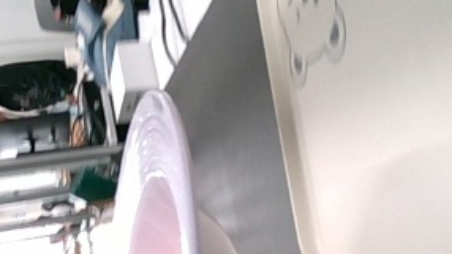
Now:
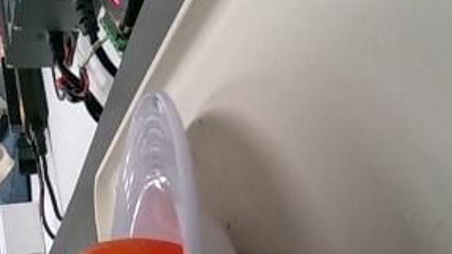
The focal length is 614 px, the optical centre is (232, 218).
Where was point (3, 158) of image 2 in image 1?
[114, 2]
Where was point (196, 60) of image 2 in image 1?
out of view
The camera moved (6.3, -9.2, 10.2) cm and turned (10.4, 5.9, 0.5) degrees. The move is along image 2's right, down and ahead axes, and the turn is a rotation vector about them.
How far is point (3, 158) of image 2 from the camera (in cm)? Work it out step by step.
Same point in image 1: (114, 2)
Lens distortion: small
Corrected for the turn = (114, 2) rotated by (-10.4, -5.9, -0.5) degrees = (52, 119)
Shift in x = 52 - 3 = 49 px
Pixels from centre = 52 - 232 = -180 px
Depth = (focal length * move right - pixels from centre * move ahead) / shift = (614 * 6.3 - (-180) * 10.2) / 49 = (3868.2 - (-1836)) / 49 = 5704.2 / 49 = 116.4 cm
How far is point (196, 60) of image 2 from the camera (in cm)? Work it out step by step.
Same point in image 1: out of view, so can't triangulate
Depth ~ 24.6 cm
